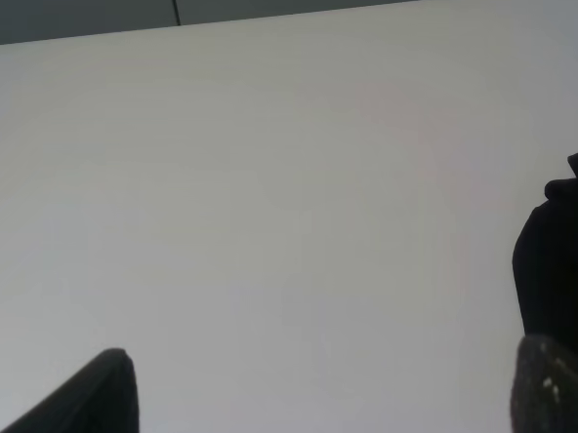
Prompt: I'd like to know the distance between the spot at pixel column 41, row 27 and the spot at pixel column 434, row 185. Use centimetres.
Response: 52.6 centimetres

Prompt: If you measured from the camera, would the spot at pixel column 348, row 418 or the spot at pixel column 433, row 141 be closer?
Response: the spot at pixel column 348, row 418

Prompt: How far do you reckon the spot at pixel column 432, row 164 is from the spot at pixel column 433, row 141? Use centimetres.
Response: 2.9 centimetres

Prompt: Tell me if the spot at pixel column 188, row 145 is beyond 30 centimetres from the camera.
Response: yes

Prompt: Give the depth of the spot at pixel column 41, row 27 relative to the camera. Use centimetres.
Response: 73.9 centimetres

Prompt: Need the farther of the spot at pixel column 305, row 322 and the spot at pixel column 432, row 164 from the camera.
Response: the spot at pixel column 432, row 164

